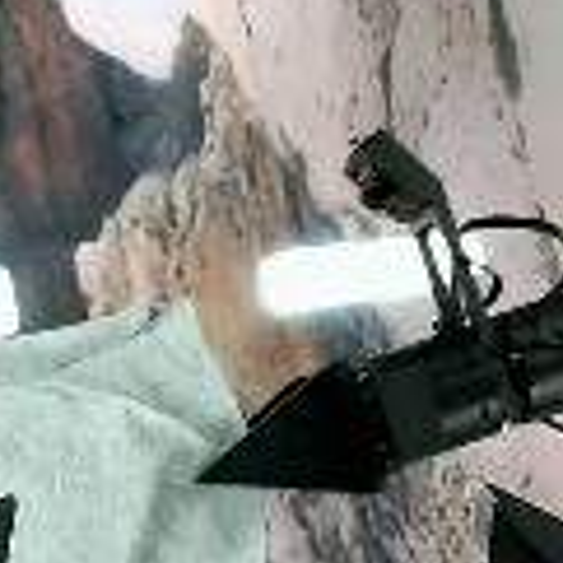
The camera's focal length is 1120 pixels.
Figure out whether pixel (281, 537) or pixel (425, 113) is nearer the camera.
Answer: pixel (281, 537)
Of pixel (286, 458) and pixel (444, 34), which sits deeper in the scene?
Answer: pixel (444, 34)
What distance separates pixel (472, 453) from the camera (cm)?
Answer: 74.0
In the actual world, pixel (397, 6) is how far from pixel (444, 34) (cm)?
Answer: 5.5
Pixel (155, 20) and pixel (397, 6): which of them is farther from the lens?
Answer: pixel (397, 6)
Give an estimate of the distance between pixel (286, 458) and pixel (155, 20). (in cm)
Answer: 25.7
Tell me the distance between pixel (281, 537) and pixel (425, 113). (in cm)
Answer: 34.2
